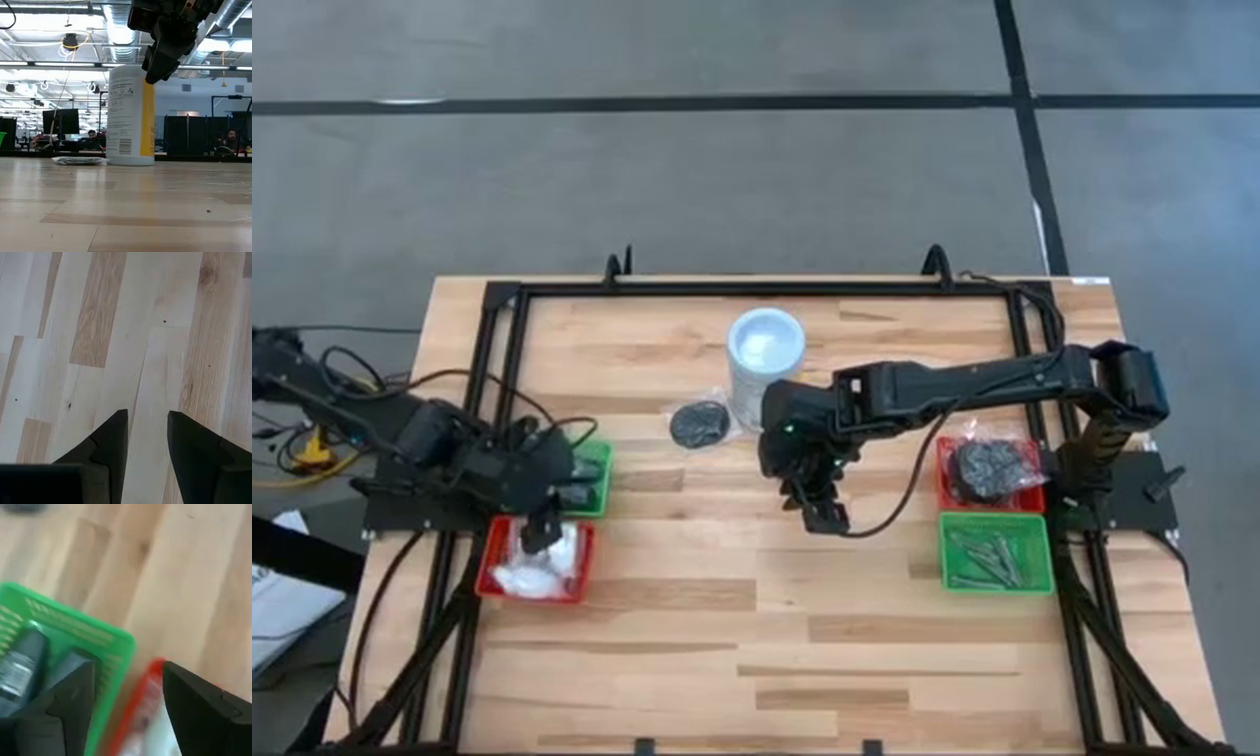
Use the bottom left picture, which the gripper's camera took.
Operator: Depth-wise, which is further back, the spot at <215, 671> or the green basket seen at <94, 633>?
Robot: spot at <215, 671>
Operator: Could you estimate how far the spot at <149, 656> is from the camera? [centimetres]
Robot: 23.2
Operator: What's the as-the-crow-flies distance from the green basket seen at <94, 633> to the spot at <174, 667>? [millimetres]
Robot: 105
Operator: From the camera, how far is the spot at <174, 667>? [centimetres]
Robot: 9.8
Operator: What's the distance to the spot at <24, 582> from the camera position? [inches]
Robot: 8.6
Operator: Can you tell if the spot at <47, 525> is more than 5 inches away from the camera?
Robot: Yes
